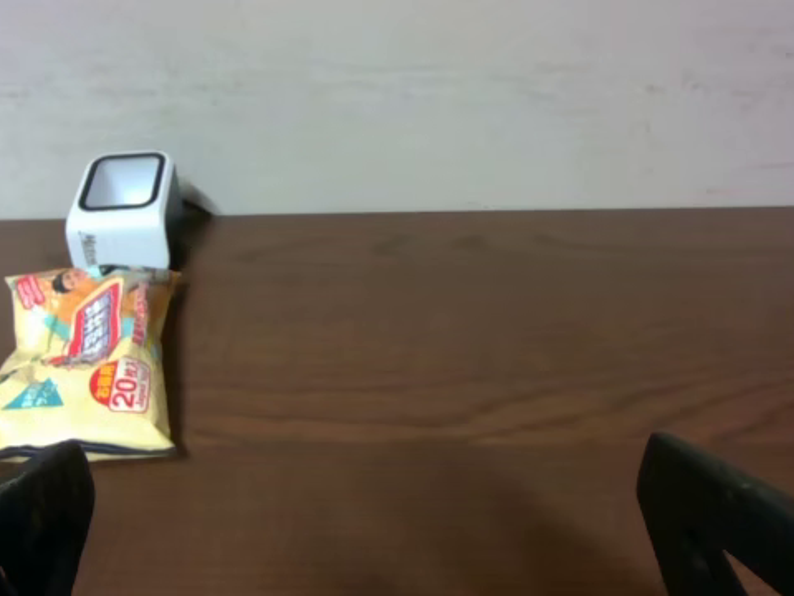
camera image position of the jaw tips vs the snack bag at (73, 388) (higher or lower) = lower
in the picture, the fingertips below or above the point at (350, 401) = below
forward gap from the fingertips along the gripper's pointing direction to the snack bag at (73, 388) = 0.18 metres
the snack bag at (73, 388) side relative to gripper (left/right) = left
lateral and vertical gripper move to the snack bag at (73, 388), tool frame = left by 0.16 metres / down by 0.10 metres
